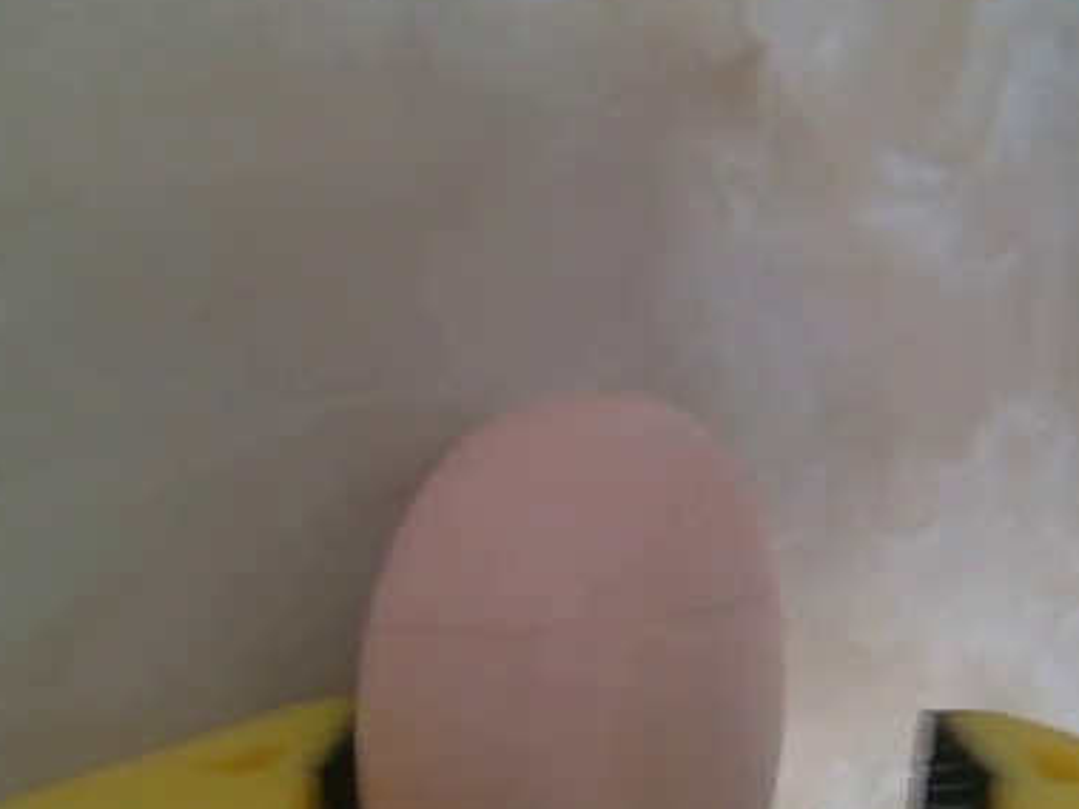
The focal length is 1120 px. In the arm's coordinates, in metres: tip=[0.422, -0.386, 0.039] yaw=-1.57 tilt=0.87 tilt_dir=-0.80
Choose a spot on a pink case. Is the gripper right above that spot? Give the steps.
Pink case: at (573, 702)
Going straight down, the gripper lands at: (656, 763)
Error right in the picture ≈ -0.015 m
Error up in the picture ≈ 0.008 m
Picture right, in the arm's axes = (cos(yaw), sin(yaw)) = (cos(-1.57), sin(-1.57)) = (0.001, -1.000)
Picture up, in the arm's axes = (-sin(yaw), cos(yaw)) = (1.000, 0.001)
Move = error right · picture right + error up · picture up = -0.015 · (0.001, -1.000) + 0.008 · (1.000, 0.001) = (0.008, 0.015) m
Target = tip + move = (0.422, -0.386) + (0.008, 0.015) = (0.430, -0.371) m
Length of the move = √(0.008² + 0.015²) = 0.017 m
Lined up (within 0.02 m)? 0.017 < 0.02, so yes
